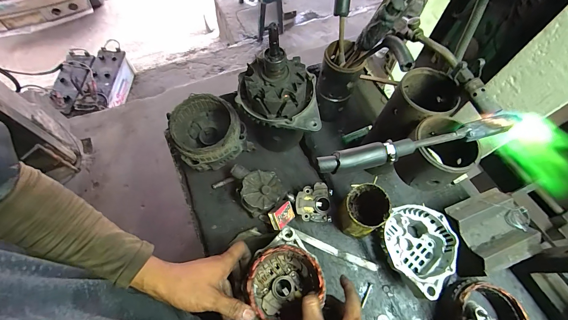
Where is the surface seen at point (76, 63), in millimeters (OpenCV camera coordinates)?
(-1415, -659, 1830)

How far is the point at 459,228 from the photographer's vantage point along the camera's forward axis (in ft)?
1.523

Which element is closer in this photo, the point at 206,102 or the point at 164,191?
the point at 206,102

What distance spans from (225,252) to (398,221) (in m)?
0.336

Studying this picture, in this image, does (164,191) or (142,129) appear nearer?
(164,191)

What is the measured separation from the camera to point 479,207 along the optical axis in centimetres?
47.5

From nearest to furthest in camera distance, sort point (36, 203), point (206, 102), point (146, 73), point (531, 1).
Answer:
1. point (36, 203)
2. point (206, 102)
3. point (531, 1)
4. point (146, 73)

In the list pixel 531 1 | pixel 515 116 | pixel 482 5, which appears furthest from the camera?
pixel 531 1

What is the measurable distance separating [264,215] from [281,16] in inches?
97.19

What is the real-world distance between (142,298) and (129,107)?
1692mm

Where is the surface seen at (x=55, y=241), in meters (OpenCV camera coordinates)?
(-0.264, 0.094, 0.309)

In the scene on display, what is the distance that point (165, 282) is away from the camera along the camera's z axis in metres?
0.335

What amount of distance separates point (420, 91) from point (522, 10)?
5.083 ft

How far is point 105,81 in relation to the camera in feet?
6.121

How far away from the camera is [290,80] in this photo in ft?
1.447

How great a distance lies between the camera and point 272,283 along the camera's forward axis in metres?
0.451

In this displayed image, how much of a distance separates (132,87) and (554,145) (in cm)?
239.9

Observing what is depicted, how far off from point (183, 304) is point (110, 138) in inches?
64.10

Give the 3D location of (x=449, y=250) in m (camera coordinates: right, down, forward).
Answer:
(0.298, 0.162, 0.483)

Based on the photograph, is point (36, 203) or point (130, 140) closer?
point (36, 203)

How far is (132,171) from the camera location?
1509mm

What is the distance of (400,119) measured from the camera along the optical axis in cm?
42.6

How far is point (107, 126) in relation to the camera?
5.461 ft
